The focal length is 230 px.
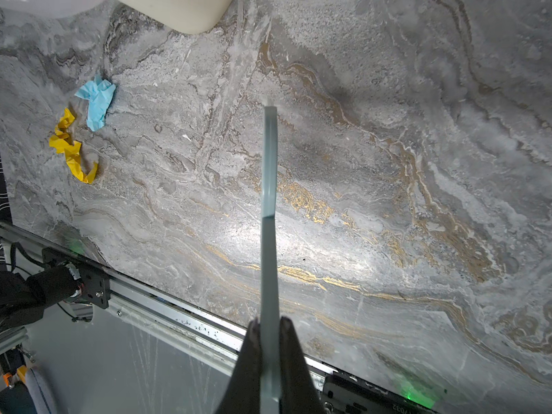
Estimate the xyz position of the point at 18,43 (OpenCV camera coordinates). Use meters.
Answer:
(-0.462, -0.276, 0.393)

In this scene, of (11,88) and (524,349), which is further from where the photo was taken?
(11,88)

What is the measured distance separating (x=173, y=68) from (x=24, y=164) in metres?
0.438

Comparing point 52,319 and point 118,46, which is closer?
point 118,46

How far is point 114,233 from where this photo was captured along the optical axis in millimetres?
404

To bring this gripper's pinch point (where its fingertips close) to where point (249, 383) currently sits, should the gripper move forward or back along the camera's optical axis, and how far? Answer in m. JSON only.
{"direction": "back", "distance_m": 0.031}

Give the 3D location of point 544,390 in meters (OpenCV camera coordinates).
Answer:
(0.245, 0.156, 0.225)

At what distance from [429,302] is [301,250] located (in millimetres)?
139

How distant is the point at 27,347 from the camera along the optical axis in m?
0.630

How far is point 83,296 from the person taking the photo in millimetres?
457

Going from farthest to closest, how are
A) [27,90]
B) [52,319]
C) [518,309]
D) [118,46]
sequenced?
[52,319] → [27,90] → [118,46] → [518,309]

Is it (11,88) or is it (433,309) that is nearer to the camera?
(433,309)

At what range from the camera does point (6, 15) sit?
390 millimetres

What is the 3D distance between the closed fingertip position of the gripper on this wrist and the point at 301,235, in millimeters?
187

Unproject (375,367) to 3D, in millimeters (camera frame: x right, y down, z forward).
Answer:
(116, 176, 280)

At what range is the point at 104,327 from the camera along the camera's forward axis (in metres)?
0.468

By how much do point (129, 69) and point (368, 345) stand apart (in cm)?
46.1

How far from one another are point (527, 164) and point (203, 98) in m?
0.326

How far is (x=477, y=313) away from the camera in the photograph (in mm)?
231

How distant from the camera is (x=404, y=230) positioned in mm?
238

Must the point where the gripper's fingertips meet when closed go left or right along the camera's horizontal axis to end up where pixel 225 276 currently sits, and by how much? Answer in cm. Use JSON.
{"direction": "left", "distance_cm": 7.0}

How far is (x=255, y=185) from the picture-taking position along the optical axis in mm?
287

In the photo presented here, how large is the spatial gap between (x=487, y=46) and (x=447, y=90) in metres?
0.036

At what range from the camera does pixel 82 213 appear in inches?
16.75

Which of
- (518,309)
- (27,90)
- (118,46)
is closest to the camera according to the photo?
(518,309)

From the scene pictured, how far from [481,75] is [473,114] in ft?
0.093

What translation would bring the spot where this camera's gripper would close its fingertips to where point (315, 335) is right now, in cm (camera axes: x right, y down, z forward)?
(5.3, 10.4, 20.5)
